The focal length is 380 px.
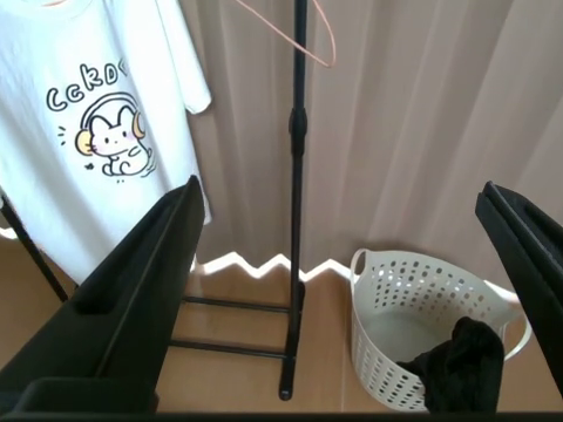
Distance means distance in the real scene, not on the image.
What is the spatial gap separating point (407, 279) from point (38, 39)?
43.14 inches

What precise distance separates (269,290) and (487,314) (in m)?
0.75

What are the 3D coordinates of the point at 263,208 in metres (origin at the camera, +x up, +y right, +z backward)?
(0.011, -0.057, -1.276)

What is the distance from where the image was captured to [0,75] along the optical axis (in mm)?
594

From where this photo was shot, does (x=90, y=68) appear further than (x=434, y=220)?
No

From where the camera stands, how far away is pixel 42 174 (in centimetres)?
70.6

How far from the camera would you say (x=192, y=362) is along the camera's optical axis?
1231 millimetres

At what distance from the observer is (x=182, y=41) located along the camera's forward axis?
817 mm

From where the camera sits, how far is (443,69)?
2.745 feet

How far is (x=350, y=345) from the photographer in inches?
50.04

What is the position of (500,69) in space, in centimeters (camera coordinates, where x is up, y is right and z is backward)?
(31.6, 48.8, -80.0)

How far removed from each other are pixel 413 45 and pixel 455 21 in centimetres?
9.4

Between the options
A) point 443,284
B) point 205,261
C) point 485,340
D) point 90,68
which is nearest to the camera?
point 90,68

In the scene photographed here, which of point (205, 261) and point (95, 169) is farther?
point (205, 261)

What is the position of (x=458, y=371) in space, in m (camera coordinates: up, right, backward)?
(-0.373, 0.411, -0.845)

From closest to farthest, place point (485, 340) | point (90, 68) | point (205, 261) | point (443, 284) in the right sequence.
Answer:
point (90, 68) < point (485, 340) < point (443, 284) < point (205, 261)

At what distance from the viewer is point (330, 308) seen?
1.38m

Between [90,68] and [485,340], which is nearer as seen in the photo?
[90,68]

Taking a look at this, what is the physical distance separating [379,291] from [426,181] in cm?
39.5

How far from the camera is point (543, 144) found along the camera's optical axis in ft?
3.03

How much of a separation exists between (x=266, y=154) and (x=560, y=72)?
75.8 centimetres

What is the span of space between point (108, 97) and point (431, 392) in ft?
3.03

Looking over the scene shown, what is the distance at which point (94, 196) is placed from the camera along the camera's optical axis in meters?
0.83
